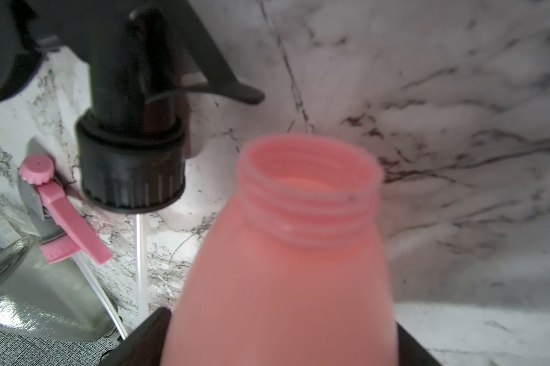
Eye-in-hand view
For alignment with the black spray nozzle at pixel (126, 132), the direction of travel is left.
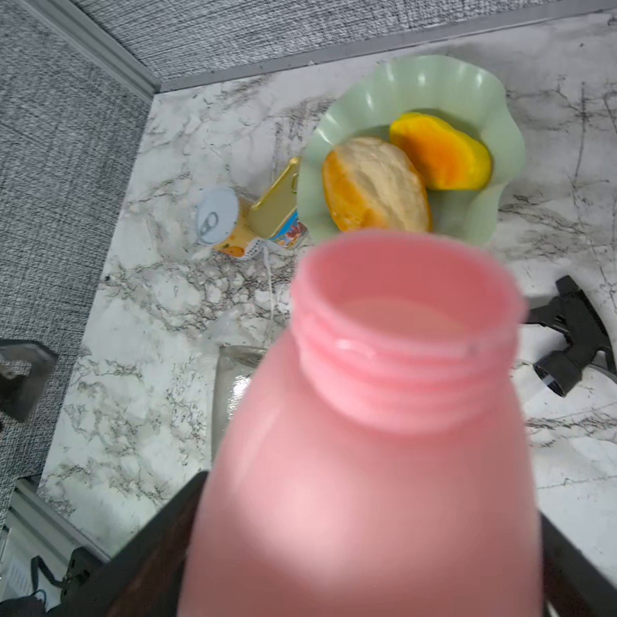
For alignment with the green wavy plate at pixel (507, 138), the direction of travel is right.
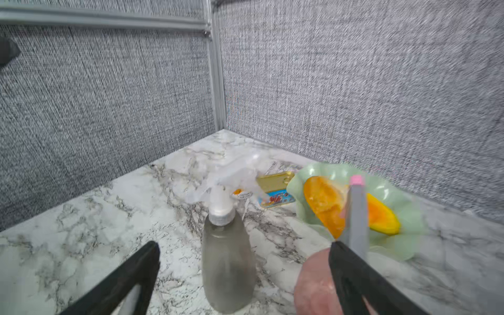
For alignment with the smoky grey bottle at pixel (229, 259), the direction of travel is left.
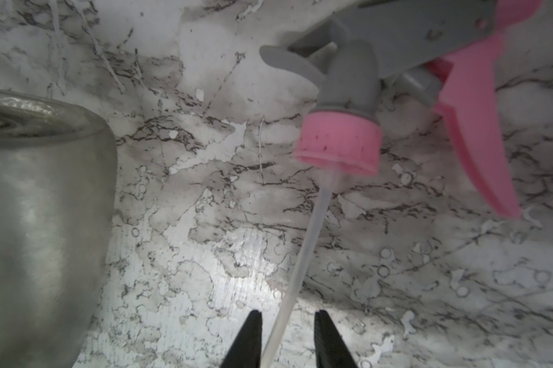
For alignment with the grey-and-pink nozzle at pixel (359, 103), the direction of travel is right.
